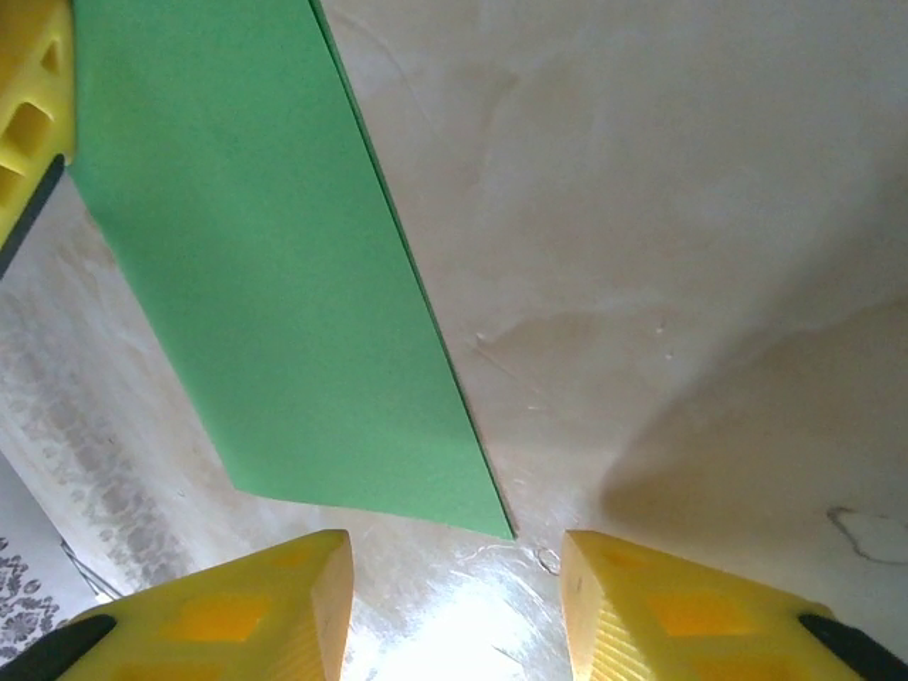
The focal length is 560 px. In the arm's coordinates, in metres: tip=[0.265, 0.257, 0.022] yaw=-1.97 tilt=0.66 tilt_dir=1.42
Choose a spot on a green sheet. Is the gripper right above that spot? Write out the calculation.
Green sheet: pixel (229, 183)
Where the gripper would land: (501, 506)
Gap right in the picture ≈ -0.062 m
Gap up in the picture ≈ 0.049 m
Picture right, in the arm's axes = (cos(yaw), sin(yaw)) = (cos(-1.97), sin(-1.97)) = (-0.389, -0.921)
Picture up, in the arm's axes = (-sin(yaw), cos(yaw)) = (0.921, -0.389)
Move = gap right × picture right + gap up × picture up = -0.062 × (-0.389, -0.921) + 0.049 × (0.921, -0.389) = (0.069, 0.038) m
Target = tip + move = (0.265, 0.257) + (0.069, 0.038) = (0.334, 0.295) m
Length of the move = √(0.069² + 0.038²) = 0.079 m
Lined up (within 0.02 m)? 0.079 ≥ 0.02, so no
